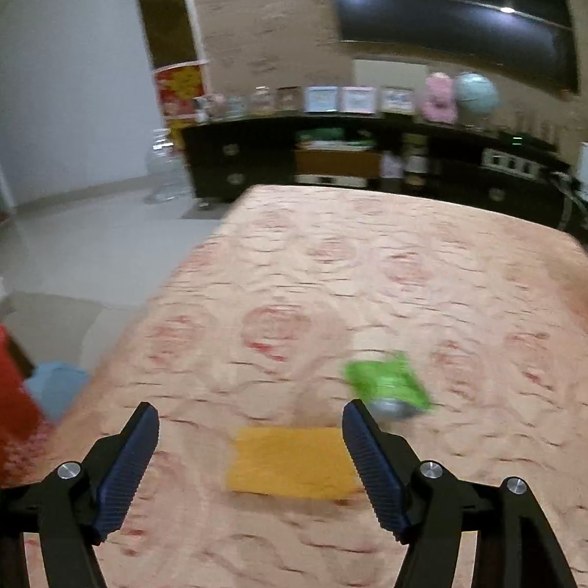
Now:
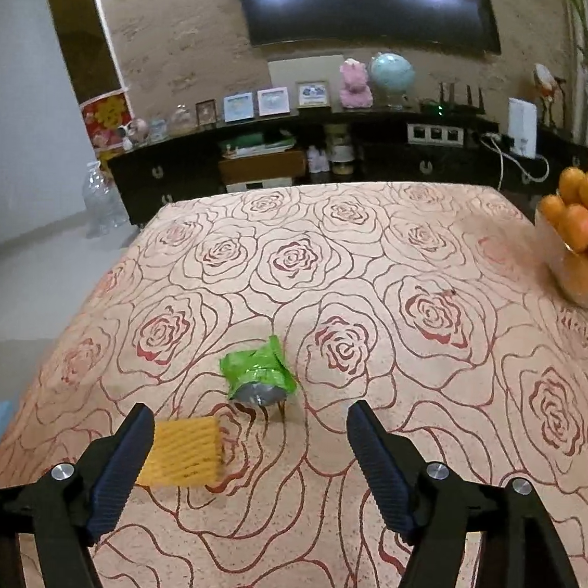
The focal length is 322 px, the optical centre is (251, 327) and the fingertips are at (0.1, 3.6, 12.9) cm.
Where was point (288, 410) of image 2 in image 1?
[413, 428]
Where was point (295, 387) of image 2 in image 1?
[428, 408]
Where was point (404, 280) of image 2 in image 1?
[504, 315]
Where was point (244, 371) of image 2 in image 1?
[377, 383]
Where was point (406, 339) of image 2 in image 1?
[508, 373]
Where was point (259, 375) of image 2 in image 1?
[394, 390]
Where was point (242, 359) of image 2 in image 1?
[374, 370]
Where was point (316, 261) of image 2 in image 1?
[427, 279]
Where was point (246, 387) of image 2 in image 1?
[380, 401]
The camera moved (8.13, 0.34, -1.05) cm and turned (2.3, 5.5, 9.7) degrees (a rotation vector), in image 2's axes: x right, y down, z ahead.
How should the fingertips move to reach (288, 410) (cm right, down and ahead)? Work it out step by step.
Match in image 1: (413, 428)
Lens distortion: too large to triangulate
Depth ≈ 22.1 cm
Right of the camera ≈ 2.6 cm
Down from the camera ≈ 5.9 cm
Offset = (right, down, depth) - fingertips = (2.6, 5.9, 22.1) - (0.1, 3.6, 12.9) = (2.5, 2.3, 9.2) cm
If I closed now, would that point be between the fingertips? no
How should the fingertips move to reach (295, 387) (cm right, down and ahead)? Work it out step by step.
Match in image 1: (428, 408)
Lens distortion: too large to triangulate
Depth ≈ 21.3 cm
Right of the camera = (x - centre x) * depth / focal length = (295 - 251) * 21.3 / 322 = 2.9 cm
Down from the camera = (y - centre y) * depth / focal length = (387 - 327) * 21.3 / 322 = 4.0 cm
Offset = (right, down, depth) - fingertips = (2.9, 4.0, 21.3) - (0.1, 3.6, 12.9) = (2.8, 0.4, 8.4) cm
If I closed now, would that point be between the fingertips? no
